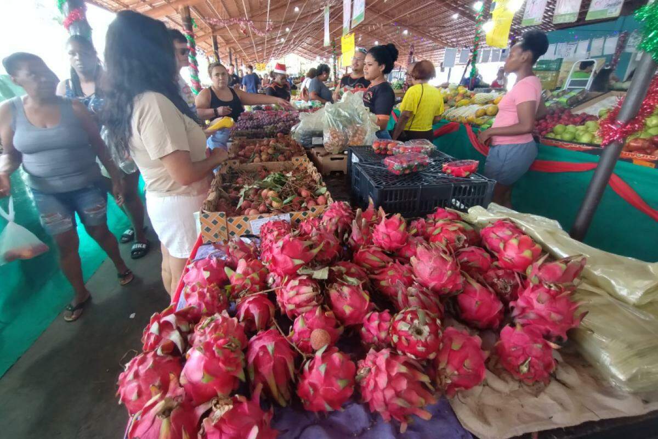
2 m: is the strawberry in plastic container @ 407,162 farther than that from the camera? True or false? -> False.
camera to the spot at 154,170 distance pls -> 1.3 m.
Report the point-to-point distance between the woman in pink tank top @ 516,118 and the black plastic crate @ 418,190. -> 1.2 m.
